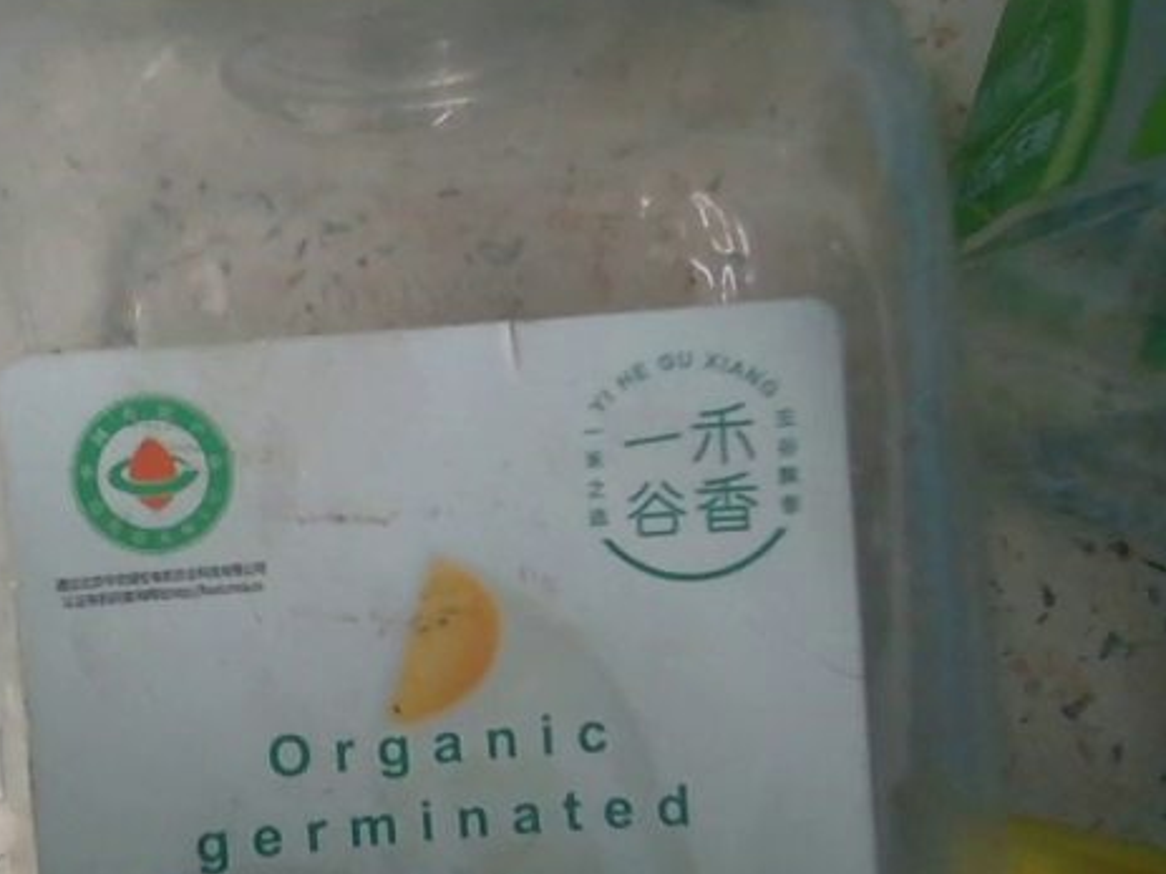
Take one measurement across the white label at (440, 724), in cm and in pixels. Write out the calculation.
Actual span ≈ 6.1 cm
Edges: (34, 753), (861, 696)
Span in pixels = √((861 - 34)² + (753 - 696)²) = 829 px
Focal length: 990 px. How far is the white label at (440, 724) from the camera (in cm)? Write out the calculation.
Distance = focal length · actual span / span in pixels = 990 · 6.1 / 829 = 7.3 cm
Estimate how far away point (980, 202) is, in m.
0.101
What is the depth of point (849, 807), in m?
0.072
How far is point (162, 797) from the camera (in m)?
0.072
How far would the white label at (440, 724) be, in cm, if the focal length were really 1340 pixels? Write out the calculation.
Distance = focal length · actual span / span in pixels = 1340 · 6.1 / 829 = 9.9 cm
